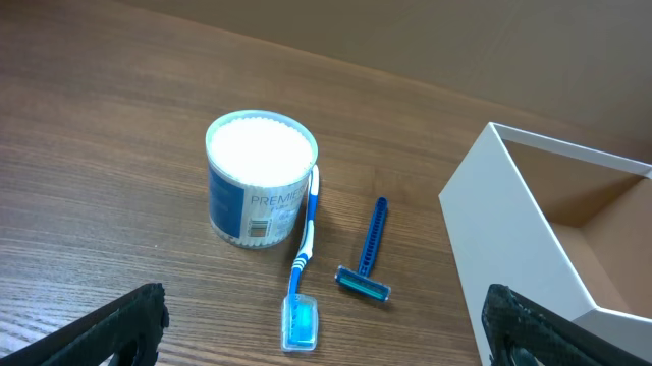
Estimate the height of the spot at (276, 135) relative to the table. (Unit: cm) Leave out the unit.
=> 7.9
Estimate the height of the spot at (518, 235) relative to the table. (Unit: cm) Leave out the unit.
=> 7.8
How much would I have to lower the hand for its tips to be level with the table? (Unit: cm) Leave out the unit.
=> 14.4
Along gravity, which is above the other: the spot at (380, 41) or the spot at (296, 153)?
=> spot at (296, 153)
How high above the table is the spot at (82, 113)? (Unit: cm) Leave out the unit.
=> 0.0
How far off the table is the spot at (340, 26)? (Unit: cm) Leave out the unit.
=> 5.4
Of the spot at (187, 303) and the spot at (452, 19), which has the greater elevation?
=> spot at (452, 19)
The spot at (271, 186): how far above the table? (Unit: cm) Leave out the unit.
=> 7.4
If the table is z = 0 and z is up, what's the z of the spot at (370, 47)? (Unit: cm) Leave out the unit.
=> 3.6
